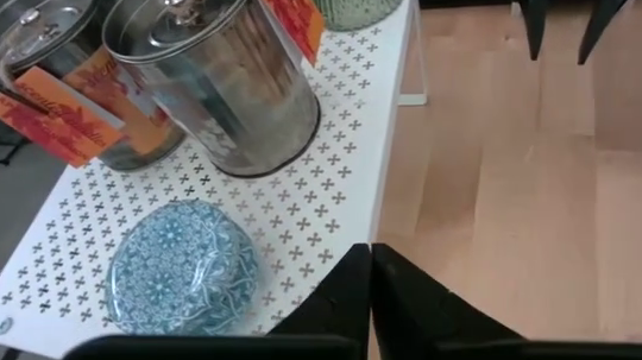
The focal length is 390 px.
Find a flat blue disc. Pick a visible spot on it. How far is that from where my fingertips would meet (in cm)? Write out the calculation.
Where the fingertips would meet: pixel (367, 260), depth ≈ 11.0 cm
Flat blue disc: pixel (180, 270), depth ≈ 16.0 cm
Ahead = object depth - fingertip depth = 16.0 - 11.0 = 5.0 cm
Right of the fingertips ≈ -7.3 cm
Down from the fingertips ≈ 1.3 cm
Total distance = √(ahead² + right² + down²) = √(5.0² + (-7.3)² + 1.3²) = 8.9 cm
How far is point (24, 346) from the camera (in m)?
0.21
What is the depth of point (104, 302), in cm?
21.2
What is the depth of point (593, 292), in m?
0.29
